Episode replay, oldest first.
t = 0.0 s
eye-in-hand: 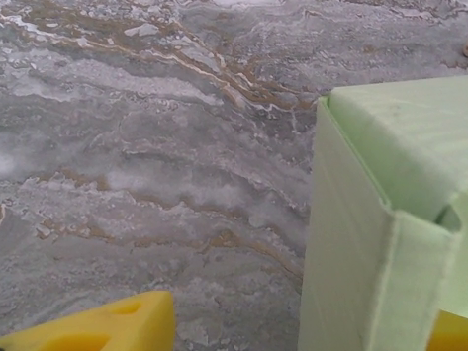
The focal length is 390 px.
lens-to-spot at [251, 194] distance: 157 millimetres
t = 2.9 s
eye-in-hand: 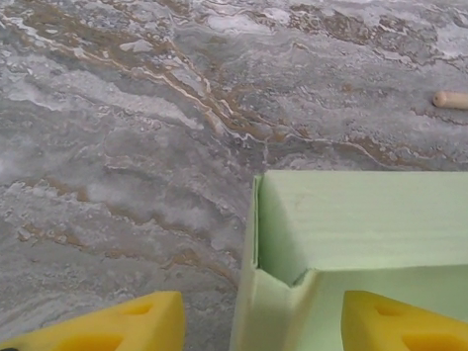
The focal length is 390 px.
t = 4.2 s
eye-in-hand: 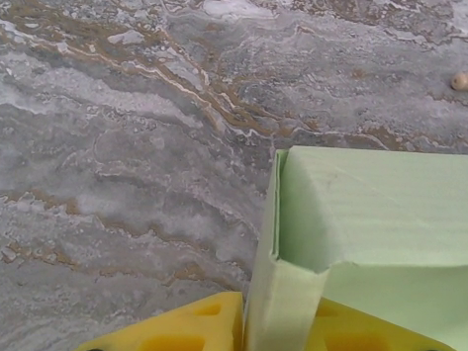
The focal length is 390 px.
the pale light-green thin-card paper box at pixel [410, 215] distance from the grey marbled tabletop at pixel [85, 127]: 138 millimetres
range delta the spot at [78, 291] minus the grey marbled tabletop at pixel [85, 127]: -25 millimetres
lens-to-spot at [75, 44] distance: 180 millimetres
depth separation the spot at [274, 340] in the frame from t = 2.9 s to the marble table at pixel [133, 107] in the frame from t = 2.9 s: 107 millimetres
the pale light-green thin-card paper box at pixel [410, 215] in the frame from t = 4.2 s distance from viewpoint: 68 millimetres
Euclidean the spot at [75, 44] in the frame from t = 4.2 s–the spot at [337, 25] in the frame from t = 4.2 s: 143 millimetres
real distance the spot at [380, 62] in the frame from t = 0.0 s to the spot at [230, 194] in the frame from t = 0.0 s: 120 millimetres
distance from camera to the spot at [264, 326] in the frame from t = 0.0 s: 133 millimetres
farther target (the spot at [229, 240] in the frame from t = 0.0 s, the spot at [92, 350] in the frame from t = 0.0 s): the spot at [229, 240] in the frame from t = 0.0 s
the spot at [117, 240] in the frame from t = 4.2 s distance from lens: 150 millimetres
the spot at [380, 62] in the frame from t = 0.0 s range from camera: 208 millimetres
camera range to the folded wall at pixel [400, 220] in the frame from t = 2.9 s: 91 millimetres
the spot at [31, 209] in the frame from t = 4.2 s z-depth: 148 millimetres
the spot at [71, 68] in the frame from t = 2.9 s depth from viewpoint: 191 millimetres
